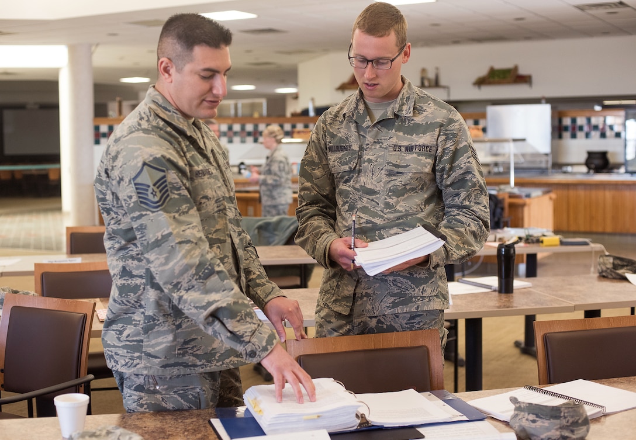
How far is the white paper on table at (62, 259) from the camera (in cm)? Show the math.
Endpoints: (43, 261), (81, 259)
Physical size ≈ 23.9 cm
Size in pixels = √((81 − 43)² + (261 − 259)²) = 38 px
Focal length ≈ 720 px
Distance = focal length × physical size / size in pixels = 720 × 23.9 / 38 = 452.8 cm
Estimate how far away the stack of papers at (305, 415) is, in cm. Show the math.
Endpoints: (247, 408), (361, 403)
Physical size ≈ 24.5 cm
Size in pixels = √((361 − 247)² + (408 − 403)²) = 114 px
Distance = focal length × physical size / size in pixels = 720 × 24.5 / 114 = 154.7 cm
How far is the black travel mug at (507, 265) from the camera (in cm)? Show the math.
Endpoints: (506, 243), (506, 293)
Physical size ≈ 24.1 cm
Size in pixels = 293 − 243 = 50 px
Distance = focal length × physical size / size in pixels = 720 × 24.1 / 50 = 347.0 cm
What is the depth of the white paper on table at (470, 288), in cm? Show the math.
Endpoints: (448, 290), (492, 290)
Physical size ≈ 21.8 cm
Size in pixels = 492 − 448 = 44 px
Distance = focal length × physical size / size in pixels = 720 × 21.8 / 44 = 356.7 cm
